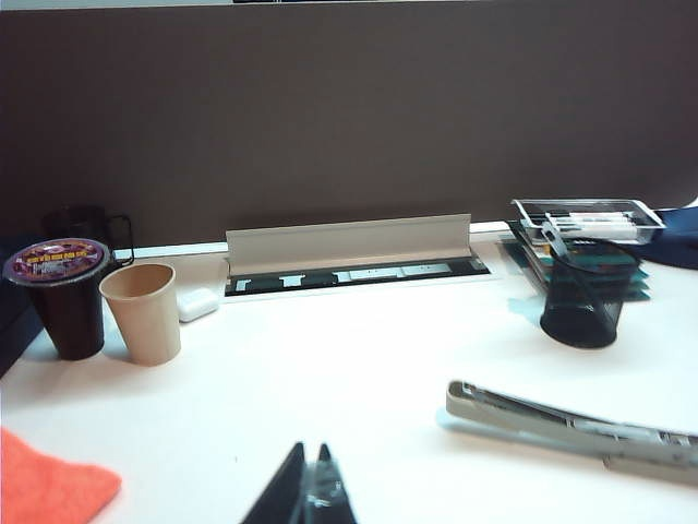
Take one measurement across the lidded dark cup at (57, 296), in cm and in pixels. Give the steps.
Real span ≈ 12.0 cm
Edge pixels: (57, 239), (57, 350)
Span in the image = 350 - 239 = 111 px
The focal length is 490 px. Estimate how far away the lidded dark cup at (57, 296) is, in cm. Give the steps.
Depth = focal length × real span / span in the image = 490 × 12.0 / 111 = 53.0 cm
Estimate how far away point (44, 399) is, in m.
0.50
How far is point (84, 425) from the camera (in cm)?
46.4
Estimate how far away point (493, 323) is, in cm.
59.9
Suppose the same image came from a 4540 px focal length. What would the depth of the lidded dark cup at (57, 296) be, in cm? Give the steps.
Depth = focal length × real span / span in the image = 4540 × 12.0 / 111 = 490.8 cm
